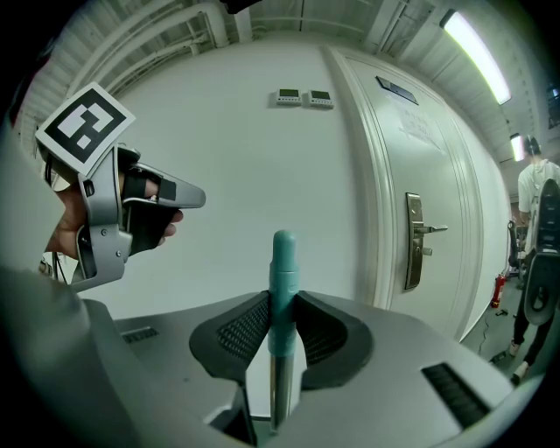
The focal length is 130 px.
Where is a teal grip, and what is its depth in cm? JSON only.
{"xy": [284, 273], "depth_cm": 9.7}
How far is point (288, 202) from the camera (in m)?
0.33
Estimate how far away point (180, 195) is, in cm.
12.1
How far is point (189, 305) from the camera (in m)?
0.30
